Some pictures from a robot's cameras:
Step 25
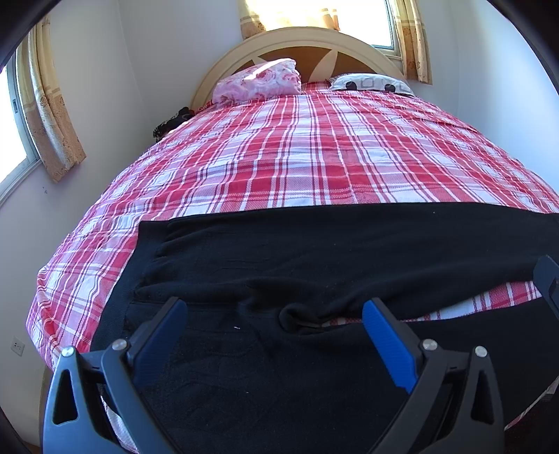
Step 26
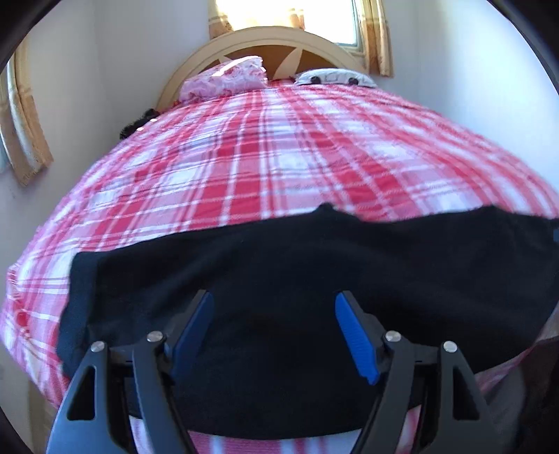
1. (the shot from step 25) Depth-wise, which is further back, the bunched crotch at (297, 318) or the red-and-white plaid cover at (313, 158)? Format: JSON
{"answer": "red-and-white plaid cover"}
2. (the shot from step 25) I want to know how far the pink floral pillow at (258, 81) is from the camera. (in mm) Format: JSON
{"answer_mm": 949}
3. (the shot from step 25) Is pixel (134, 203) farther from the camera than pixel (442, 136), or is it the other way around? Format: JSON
{"answer": "pixel (442, 136)"}
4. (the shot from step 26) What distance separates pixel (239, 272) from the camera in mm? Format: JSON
{"answer_mm": 141}
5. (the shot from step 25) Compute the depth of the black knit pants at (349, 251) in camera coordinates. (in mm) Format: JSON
{"answer_mm": 207}
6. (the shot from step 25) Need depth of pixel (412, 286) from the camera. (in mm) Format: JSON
{"answer_mm": 151}
